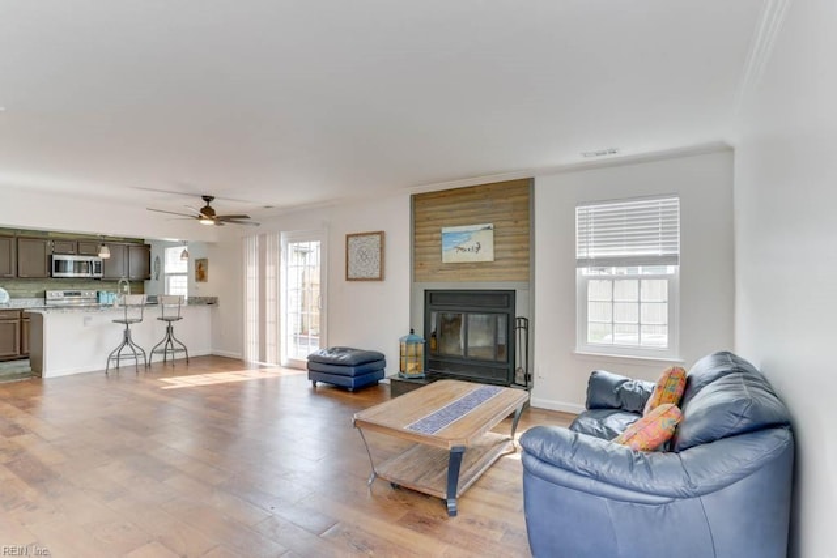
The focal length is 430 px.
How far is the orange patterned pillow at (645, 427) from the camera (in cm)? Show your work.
Opposite edges: (628, 447), (680, 409)
Actual span: about 28.1 cm
Span in pixels = sqrt((680 - 628)^2 + (447 - 409)^2) = 64 px
Depth = focal length * actual span / span in pixels = 430 * 28.1 / 64 = 188.8 cm
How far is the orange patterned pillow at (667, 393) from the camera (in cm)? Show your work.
Opposite edges: (671, 366), (649, 412)
Actual span: about 30.4 cm
Span in pixels = sqrt((671 - 649)^2 + (412 - 366)^2) = 51 px
Depth = focal length * actual span / span in pixels = 430 * 30.4 / 51 = 256.3 cm
